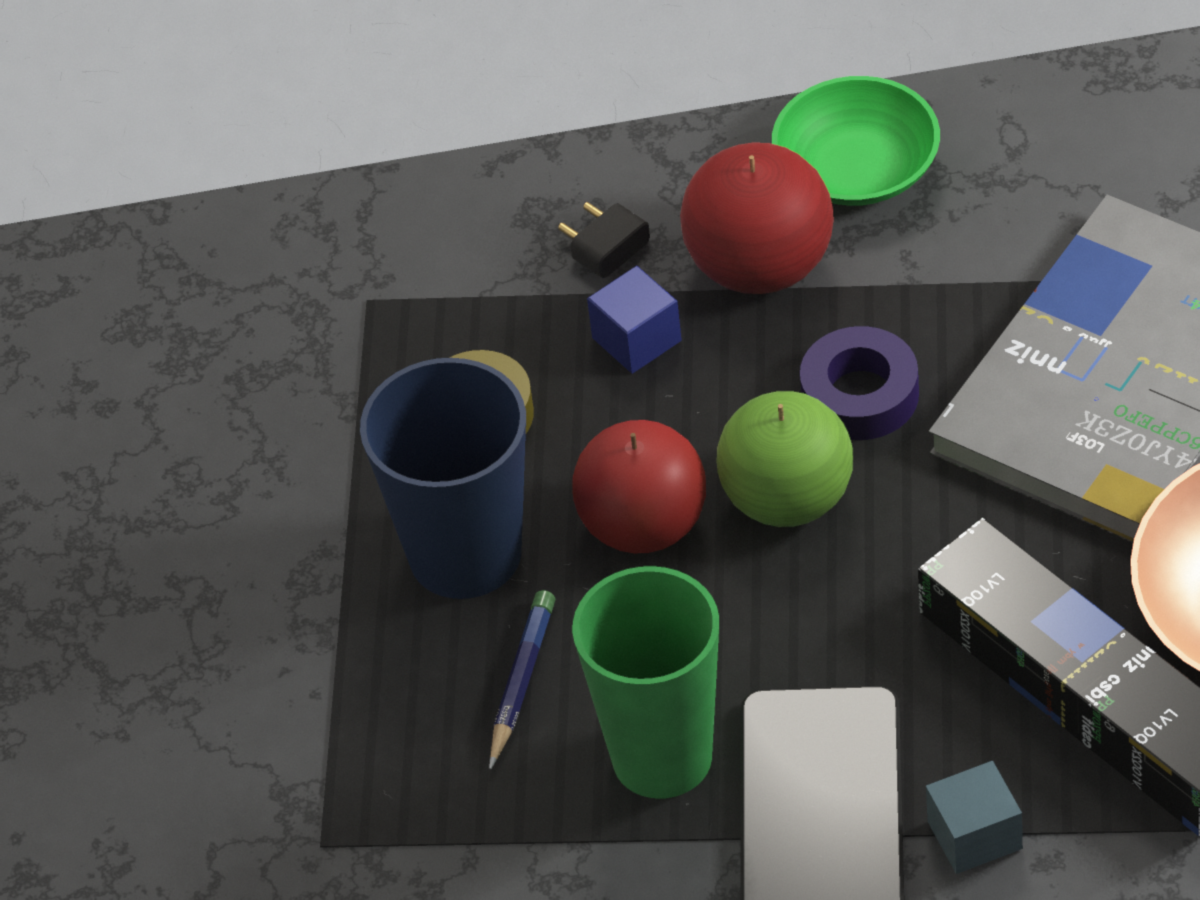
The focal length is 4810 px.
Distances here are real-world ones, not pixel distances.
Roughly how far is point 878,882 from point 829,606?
172 millimetres

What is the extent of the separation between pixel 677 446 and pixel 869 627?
0.427 feet

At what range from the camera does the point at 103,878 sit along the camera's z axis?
231.0 centimetres

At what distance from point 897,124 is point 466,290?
0.25m

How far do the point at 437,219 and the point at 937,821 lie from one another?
0.48 metres

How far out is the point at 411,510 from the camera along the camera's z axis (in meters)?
2.33

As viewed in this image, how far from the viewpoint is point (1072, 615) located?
2.31 metres

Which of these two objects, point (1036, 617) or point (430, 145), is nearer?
point (1036, 617)

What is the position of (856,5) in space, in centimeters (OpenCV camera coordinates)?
(20.9, -36.1, 391.0)

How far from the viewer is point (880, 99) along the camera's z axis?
8.429 feet

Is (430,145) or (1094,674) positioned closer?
(1094,674)

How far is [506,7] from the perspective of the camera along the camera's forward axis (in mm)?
3942

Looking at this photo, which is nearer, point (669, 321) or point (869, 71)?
point (669, 321)

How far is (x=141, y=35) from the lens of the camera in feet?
12.98

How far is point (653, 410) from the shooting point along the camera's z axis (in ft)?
8.09

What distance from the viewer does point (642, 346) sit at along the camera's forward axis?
2471 millimetres

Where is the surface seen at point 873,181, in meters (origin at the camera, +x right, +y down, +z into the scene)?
(0.145, -0.142, 2.548)

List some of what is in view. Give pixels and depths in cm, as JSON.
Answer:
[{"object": "book", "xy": [1092, 376], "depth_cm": 243.1}, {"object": "cube", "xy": [634, 319], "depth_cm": 246.0}]
